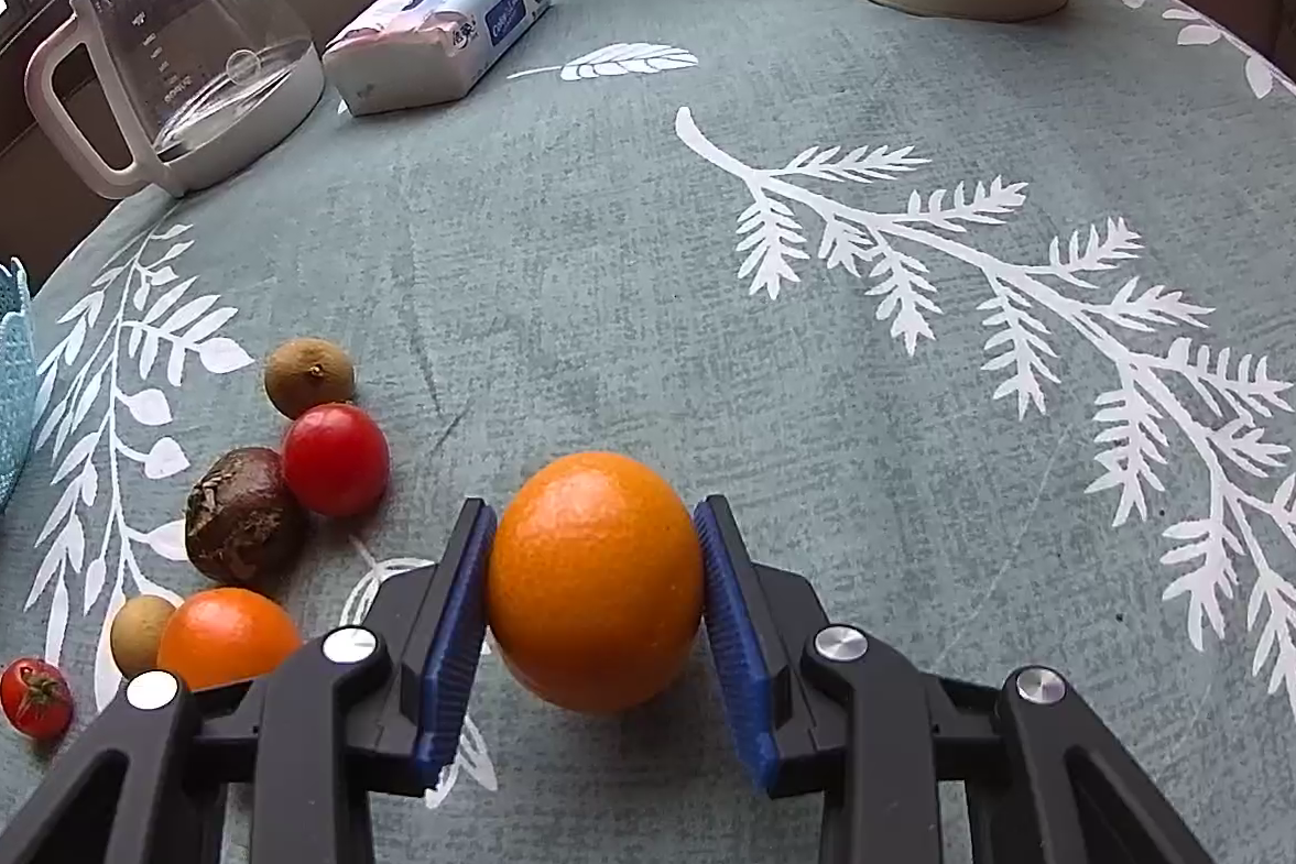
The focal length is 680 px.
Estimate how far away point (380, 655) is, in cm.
7.5
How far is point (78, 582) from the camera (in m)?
0.18
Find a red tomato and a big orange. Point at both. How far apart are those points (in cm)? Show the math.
Red tomato: pixel (335, 449), depth ≈ 16.3 cm
Big orange: pixel (598, 582), depth ≈ 9.6 cm
Offset across the image ≈ 6.8 cm
Depth offset = 16.3 − 9.6 = 6.7 cm
Straight-line distance = √(offset across the image² + depth offset²) = √(6.8² + 6.7²) = 9.5 cm
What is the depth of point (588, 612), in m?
0.10
